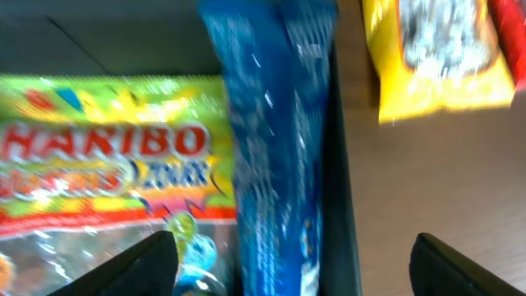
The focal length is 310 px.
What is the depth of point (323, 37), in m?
0.13
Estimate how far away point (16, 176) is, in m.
0.16
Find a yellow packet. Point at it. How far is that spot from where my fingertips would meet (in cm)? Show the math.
Where the fingertips would meet: pixel (288, 249), depth ~ 9.5 cm
Yellow packet: pixel (438, 59), depth ~ 21.5 cm
Forward = object depth - fingertip depth = 21.5 - 9.5 = 12.0 cm
Right of the fingertips ~ 10.3 cm
Down from the fingertips ~ -9.0 cm
Distance = sqrt(forward**2 + right**2 + down**2) = sqrt(12.0**2 + 10.3**2 + (-9.0)**2) = 18.2 cm
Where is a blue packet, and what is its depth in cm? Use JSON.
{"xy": [271, 35], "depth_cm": 12.6}
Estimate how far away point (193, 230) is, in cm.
17.9
